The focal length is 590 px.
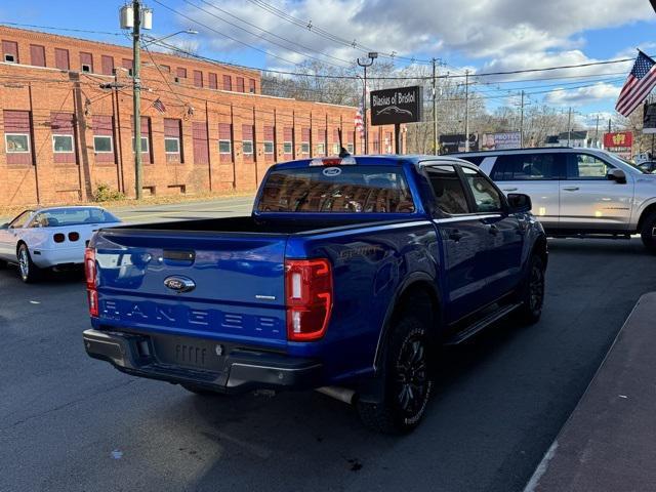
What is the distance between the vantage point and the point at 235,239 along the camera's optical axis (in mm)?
3320

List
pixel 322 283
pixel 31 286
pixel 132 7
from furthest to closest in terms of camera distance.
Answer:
pixel 132 7
pixel 31 286
pixel 322 283

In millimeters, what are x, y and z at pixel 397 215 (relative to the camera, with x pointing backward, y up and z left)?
(-4664, 238, -545)

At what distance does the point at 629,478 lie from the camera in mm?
3217

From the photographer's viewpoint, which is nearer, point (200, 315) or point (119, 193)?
point (200, 315)

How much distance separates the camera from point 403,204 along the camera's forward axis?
4695 mm

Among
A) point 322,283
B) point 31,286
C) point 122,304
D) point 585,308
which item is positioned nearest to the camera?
point 322,283

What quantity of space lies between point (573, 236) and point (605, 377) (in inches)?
310

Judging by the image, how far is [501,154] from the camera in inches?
493

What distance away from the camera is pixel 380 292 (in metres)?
3.61

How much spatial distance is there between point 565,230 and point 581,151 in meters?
1.60

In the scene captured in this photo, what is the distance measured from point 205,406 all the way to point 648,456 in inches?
120

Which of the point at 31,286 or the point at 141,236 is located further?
the point at 31,286

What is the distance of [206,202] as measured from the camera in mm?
33469

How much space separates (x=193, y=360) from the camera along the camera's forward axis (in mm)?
3590

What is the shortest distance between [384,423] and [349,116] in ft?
177

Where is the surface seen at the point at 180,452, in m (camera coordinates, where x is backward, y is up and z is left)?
(-3.80, -1.33, 0.94)

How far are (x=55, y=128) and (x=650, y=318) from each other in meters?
31.6

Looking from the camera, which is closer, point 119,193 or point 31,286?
point 31,286

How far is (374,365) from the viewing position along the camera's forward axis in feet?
11.7

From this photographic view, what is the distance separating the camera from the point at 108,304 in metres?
3.92

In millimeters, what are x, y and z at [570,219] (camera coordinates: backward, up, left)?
(-11844, 523, -4850)

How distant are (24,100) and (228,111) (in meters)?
15.8
